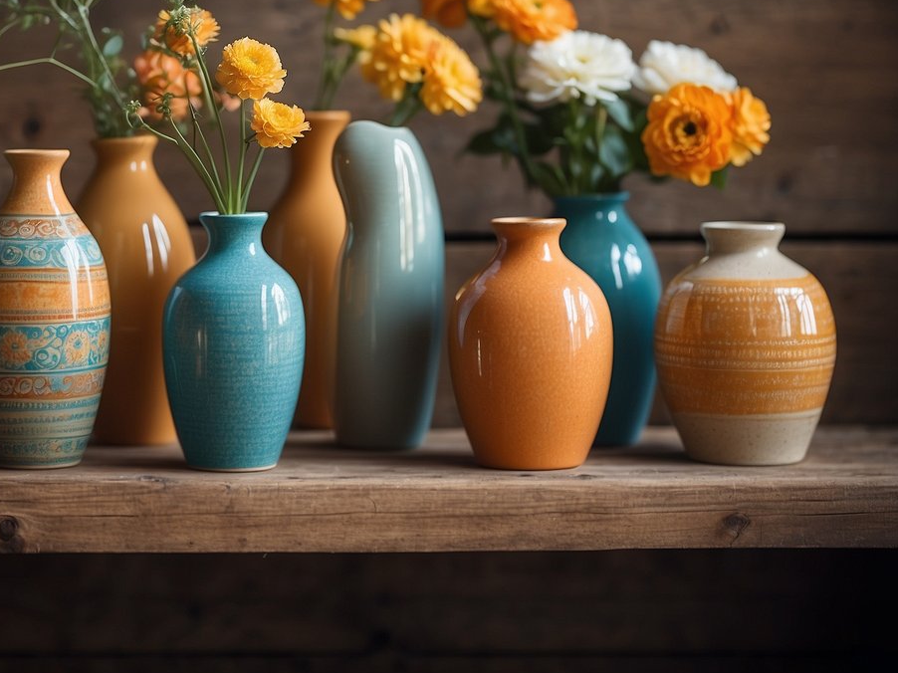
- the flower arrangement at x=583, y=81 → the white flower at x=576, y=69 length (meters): 0.009
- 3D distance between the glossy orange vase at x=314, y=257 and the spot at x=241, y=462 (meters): 0.160
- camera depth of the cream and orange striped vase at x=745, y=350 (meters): 1.088
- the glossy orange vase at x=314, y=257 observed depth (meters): 1.174
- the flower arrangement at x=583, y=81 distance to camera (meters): 1.153
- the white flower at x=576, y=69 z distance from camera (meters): 1.152
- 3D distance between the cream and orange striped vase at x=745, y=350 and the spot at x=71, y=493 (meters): 0.401
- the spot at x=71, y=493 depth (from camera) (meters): 1.047
